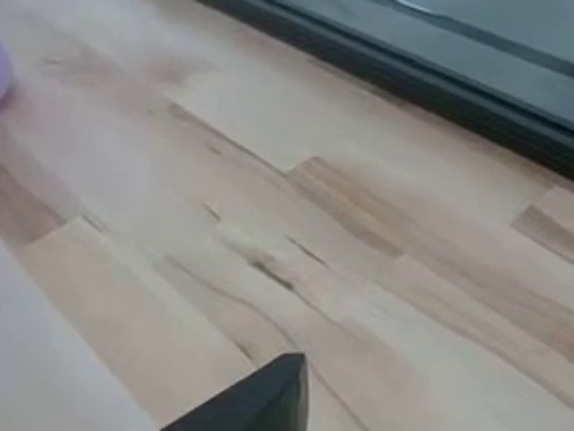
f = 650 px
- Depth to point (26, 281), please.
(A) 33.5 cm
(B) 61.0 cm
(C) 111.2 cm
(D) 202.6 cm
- A
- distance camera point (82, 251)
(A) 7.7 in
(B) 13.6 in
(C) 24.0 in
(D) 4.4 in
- B
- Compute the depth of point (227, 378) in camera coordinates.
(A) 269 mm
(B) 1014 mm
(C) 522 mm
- A
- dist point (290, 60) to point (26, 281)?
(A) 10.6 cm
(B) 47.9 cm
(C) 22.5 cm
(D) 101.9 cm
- C
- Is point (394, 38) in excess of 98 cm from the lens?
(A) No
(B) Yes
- B
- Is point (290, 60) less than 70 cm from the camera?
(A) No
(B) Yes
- B
